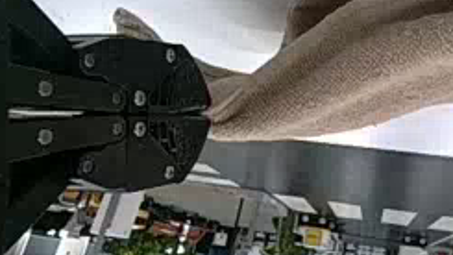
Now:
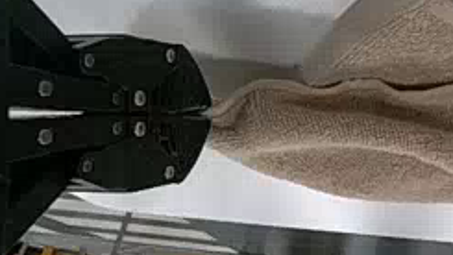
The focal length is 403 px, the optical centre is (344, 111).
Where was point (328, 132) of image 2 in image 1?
moved
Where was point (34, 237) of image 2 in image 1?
hidden
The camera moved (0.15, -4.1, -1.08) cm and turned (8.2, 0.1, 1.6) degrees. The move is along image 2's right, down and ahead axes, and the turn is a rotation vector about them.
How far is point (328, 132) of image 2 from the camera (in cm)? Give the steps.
Same point in image 1: it moved, so can't triangulate
Depth by eye ≈ 21.1 cm
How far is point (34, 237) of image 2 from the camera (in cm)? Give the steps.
Same point in image 1: hidden, so can't triangulate
Depth by eye ≈ 664.8 cm
